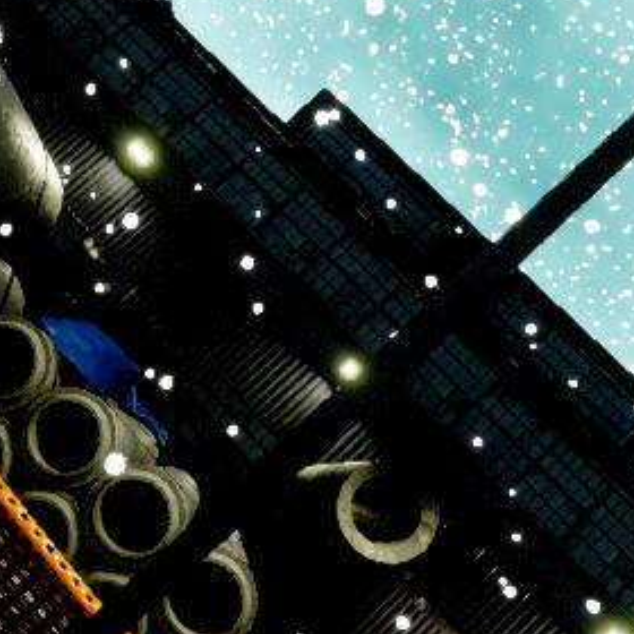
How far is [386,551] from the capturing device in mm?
8001

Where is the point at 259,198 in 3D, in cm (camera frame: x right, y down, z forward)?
(-123, -234, 1432)

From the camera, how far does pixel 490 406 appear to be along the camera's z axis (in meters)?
14.1

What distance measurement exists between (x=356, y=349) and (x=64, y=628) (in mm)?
10082

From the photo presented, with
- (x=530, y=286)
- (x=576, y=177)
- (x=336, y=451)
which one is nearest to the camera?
(x=576, y=177)

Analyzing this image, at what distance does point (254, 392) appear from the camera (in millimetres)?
13373

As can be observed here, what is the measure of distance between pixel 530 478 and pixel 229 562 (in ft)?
26.4

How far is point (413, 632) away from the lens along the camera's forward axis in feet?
48.6

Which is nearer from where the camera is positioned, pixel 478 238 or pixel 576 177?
pixel 576 177

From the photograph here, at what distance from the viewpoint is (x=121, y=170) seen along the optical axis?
13.9 m

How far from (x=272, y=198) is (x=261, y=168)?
2.15ft

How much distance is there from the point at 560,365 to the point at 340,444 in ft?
21.5

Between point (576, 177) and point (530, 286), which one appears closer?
point (576, 177)

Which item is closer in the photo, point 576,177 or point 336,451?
point 576,177

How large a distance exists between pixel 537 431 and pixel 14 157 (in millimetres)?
10195

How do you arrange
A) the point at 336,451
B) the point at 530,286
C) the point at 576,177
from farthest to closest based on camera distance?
1. the point at 530,286
2. the point at 336,451
3. the point at 576,177

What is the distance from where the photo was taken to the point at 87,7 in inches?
579

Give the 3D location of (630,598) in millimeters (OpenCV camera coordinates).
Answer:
(5188, 4849, 13692)

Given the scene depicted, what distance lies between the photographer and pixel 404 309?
46.7 feet

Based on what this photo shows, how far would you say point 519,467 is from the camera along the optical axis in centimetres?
1391

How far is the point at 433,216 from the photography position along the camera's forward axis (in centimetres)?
1798

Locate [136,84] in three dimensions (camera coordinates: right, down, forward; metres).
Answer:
(-3.74, -4.77, 14.49)

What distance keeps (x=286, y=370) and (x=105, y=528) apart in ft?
21.0
